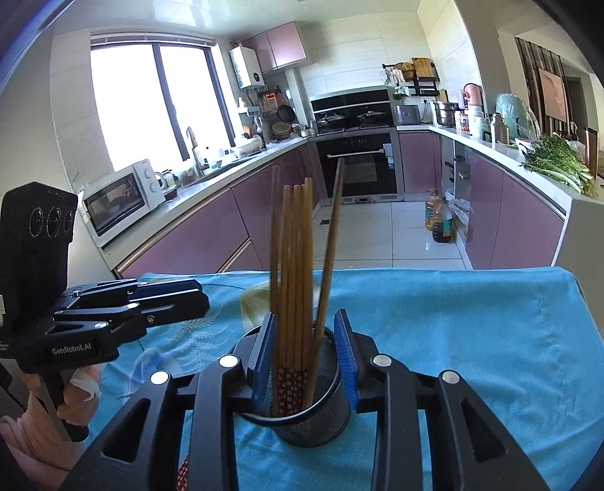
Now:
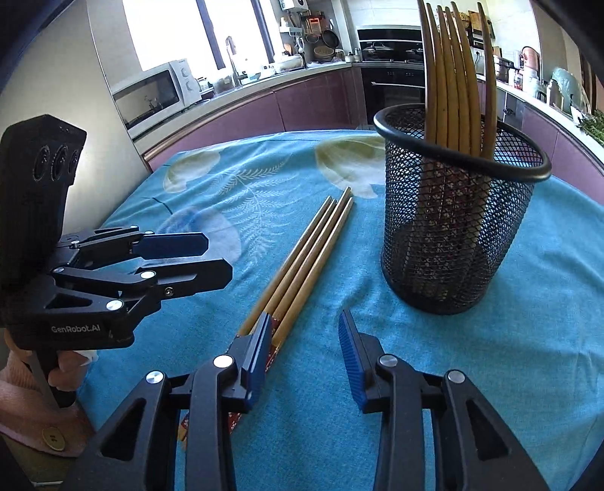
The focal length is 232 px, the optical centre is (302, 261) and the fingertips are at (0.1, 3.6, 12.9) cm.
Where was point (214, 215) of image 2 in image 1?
[172, 361]
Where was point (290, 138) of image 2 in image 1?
[224, 283]
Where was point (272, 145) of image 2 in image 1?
[210, 291]
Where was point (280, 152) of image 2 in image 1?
[215, 300]
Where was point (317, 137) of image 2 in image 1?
[244, 283]
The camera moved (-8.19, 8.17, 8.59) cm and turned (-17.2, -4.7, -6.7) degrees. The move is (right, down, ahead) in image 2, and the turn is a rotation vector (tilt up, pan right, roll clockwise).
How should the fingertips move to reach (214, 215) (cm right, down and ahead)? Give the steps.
In image 1: (172, 361)
Lens distortion: too large to triangulate
Depth by eye ≈ 22.9 cm
Right of the camera ≈ -9.3 cm
Down from the camera ≈ -4.9 cm
Offset = (right, down, depth) - fingertips = (-9.3, -4.9, 22.9) - (0.1, 3.6, 12.9) = (-9.4, -8.5, 10.0) cm
Between the fingers? no
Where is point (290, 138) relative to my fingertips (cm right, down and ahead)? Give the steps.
In image 1: (224, 283)
Lens distortion: too large to triangulate
Depth by eye ≈ 29.5 cm
Right of the camera ≈ -1.8 cm
Down from the camera ≈ -17.3 cm
Offset = (right, down, depth) - fingertips = (-1.8, -17.3, 29.5) - (0.1, 3.6, 12.9) = (-1.9, -20.9, 16.6) cm
Between the fingers? no
